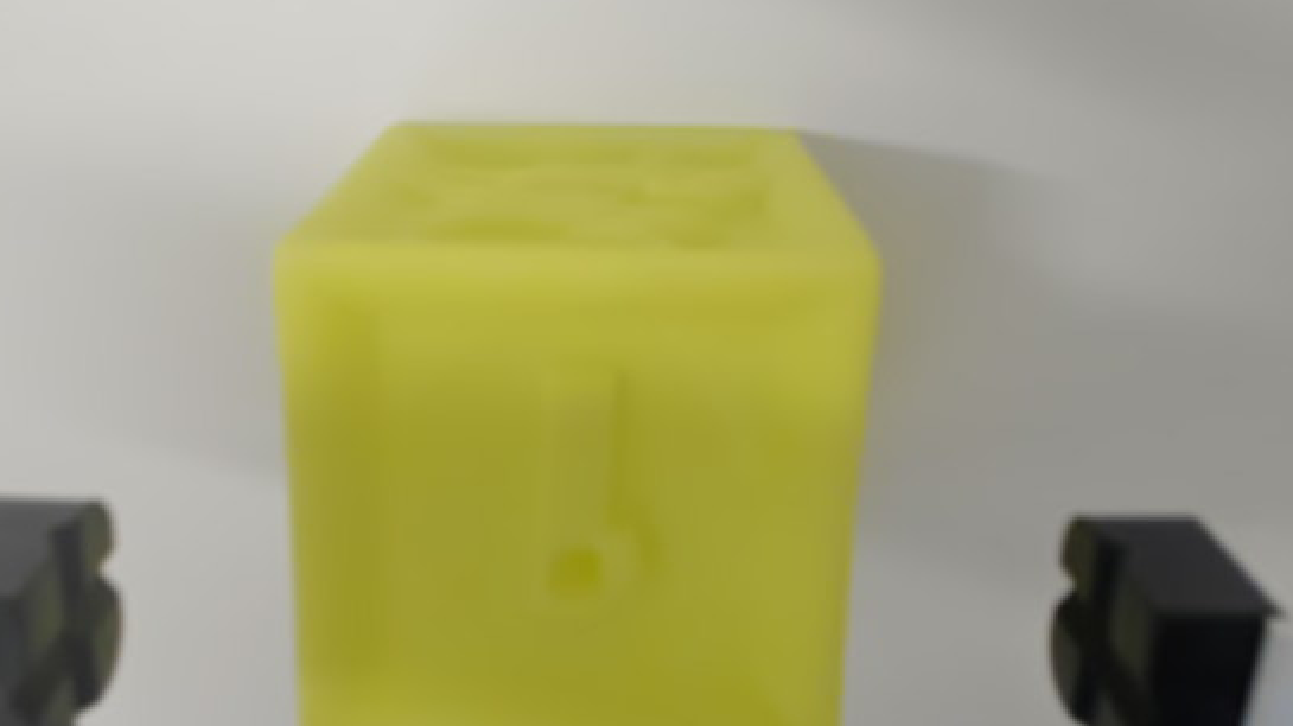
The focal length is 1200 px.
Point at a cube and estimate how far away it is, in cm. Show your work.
Location: (575, 349)
Opposite edges: (287, 435), (856, 452)
Span in the image = √((856 − 287)² + (452 − 435)²) = 569 px
Real span ≈ 5.5 cm
Depth = focal length × real span ÷ span in the image = 1200 × 5.5 ÷ 569 = 11.6 cm
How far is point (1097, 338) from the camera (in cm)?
16.3
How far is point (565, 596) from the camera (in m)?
0.120
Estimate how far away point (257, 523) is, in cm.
17.2
